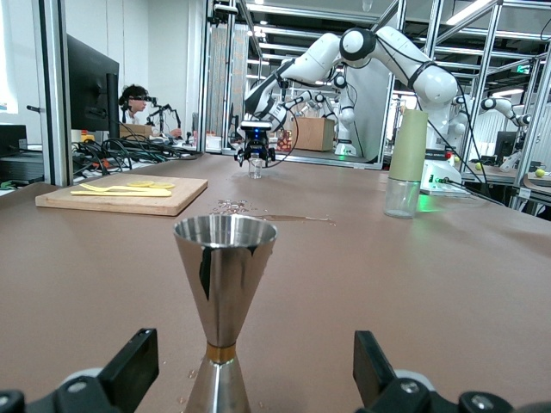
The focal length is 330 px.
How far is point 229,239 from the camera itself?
172mm

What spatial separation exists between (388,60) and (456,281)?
0.930m

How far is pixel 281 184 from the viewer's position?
1048mm

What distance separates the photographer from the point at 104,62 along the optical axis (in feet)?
4.437

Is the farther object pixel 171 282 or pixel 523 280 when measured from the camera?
pixel 523 280

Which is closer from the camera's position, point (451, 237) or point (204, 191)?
point (451, 237)

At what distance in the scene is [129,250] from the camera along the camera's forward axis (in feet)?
1.366

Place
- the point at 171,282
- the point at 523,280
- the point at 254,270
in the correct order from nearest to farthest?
1. the point at 254,270
2. the point at 171,282
3. the point at 523,280

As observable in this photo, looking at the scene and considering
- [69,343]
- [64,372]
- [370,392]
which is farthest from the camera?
[69,343]

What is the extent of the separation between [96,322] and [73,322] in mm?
17

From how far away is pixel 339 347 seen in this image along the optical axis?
263 mm

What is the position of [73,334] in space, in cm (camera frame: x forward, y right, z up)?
(24.7, -15.3, -9.3)

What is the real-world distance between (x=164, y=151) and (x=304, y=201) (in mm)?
1067

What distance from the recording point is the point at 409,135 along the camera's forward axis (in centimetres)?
70.9

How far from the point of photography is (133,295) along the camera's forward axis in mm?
311

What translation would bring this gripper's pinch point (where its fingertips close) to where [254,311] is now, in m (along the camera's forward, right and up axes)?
(0.139, -0.011, -0.031)

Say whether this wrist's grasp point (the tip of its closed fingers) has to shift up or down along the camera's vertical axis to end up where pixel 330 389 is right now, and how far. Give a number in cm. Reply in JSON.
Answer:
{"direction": "down", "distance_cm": 5.5}

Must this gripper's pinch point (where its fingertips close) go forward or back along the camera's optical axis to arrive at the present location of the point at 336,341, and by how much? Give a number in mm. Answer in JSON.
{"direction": "forward", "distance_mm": 106}

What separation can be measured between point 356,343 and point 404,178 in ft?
2.115

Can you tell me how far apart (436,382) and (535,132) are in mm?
2030

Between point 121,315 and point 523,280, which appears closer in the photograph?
point 121,315

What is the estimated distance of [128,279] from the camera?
34.1 centimetres

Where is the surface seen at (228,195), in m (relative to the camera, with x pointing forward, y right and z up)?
(0.805, -0.120, 0.035)

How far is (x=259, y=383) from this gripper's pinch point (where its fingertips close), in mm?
73

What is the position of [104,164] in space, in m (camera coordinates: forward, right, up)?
(1.049, -0.550, 0.144)

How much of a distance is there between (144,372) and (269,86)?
120.6 cm

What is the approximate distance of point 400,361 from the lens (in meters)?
0.252
